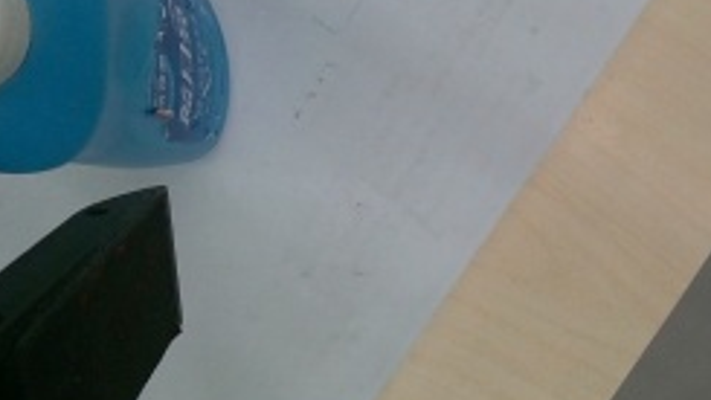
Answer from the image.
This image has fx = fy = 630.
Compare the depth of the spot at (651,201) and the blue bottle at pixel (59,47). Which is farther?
spot at (651,201)
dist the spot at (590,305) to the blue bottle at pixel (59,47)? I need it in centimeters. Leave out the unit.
30
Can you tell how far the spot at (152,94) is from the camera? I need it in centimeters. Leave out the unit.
21
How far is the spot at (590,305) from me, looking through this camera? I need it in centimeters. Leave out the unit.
35
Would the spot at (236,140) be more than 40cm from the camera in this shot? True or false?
False
